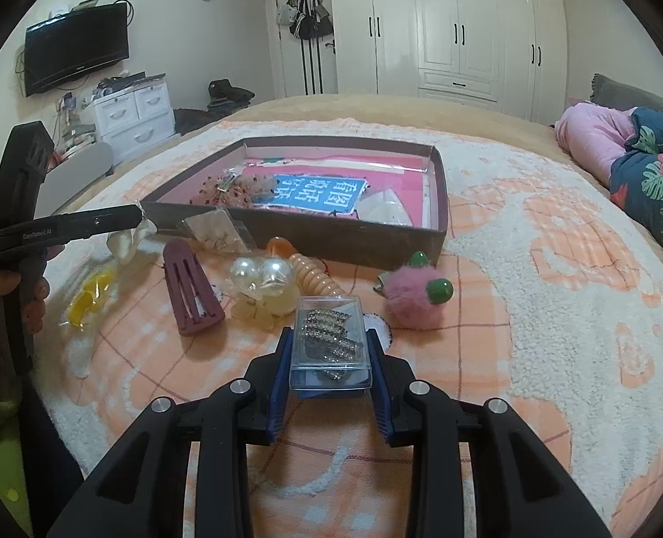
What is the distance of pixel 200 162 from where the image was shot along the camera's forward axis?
1.036 feet

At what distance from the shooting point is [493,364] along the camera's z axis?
4.76 inches

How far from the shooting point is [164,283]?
7.22 inches

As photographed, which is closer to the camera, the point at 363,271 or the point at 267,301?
the point at 267,301

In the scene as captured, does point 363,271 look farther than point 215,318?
Yes

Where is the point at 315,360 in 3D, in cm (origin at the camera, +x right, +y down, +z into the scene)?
(-0.6, 3.4, 9.6)

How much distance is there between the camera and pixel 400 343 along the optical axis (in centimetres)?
14.2

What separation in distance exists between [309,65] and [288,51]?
1.168ft

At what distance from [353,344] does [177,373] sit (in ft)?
0.336

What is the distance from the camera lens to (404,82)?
2.020 m

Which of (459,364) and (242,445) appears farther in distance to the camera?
(459,364)

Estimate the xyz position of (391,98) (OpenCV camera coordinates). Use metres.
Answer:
(0.320, -0.902, 1.173)

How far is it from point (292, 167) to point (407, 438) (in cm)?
36.1

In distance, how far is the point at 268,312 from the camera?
154 millimetres

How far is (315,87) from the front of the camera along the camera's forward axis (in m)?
2.732

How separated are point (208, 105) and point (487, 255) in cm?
259.5

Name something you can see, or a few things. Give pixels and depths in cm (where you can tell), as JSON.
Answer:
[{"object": "pink pom-pom clip", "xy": [413, 298], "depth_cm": 13.7}, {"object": "orange spiral tie", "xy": [315, 279]}, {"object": "box", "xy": [438, 202]}, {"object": "pearl clip", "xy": [262, 290], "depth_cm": 14.6}, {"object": "bagged earring card", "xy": [216, 236], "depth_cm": 19.4}, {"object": "maroon hair clip", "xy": [189, 284], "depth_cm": 16.9}]

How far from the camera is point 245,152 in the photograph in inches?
15.74
